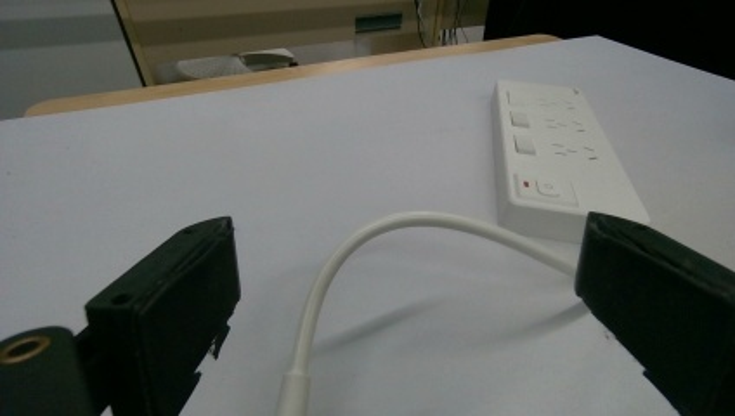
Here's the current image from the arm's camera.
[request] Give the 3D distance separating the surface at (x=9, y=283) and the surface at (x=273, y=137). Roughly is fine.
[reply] 20cm
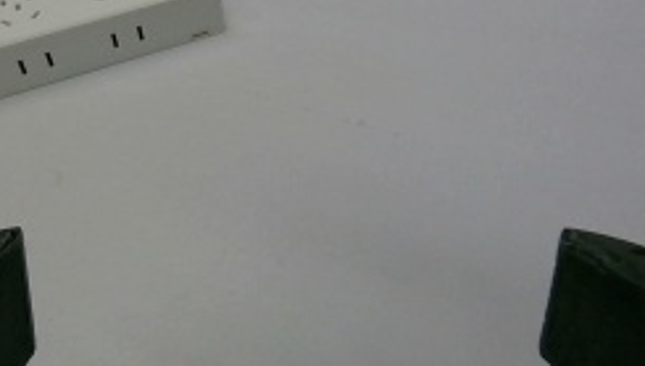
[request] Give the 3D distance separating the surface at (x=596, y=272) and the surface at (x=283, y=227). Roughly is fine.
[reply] 11cm
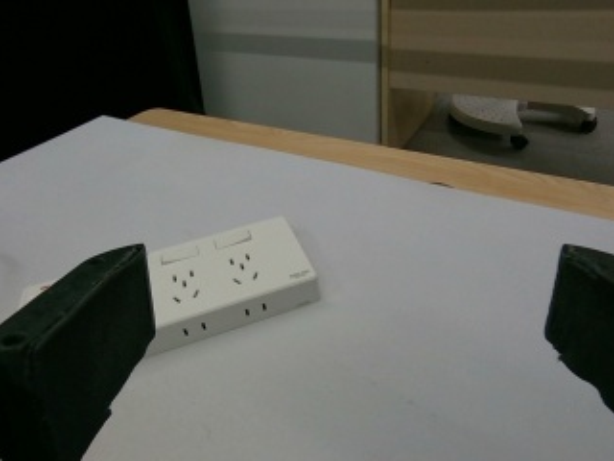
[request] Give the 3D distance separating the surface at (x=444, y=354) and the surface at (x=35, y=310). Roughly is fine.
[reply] 25cm
